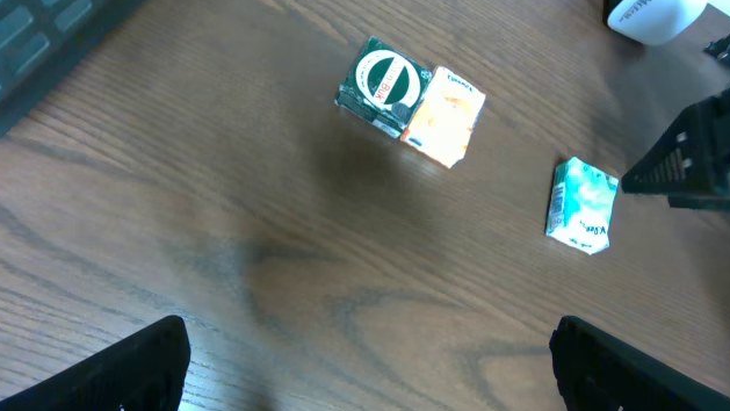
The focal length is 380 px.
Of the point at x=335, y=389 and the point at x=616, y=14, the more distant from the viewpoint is the point at x=616, y=14.
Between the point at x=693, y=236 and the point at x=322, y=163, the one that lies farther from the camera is the point at x=693, y=236.
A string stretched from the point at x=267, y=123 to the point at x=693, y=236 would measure 0.460 m.
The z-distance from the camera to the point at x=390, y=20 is 0.357 m.
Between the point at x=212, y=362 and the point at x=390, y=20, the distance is 0.325 m.
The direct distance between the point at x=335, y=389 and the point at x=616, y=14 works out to 0.491 m.
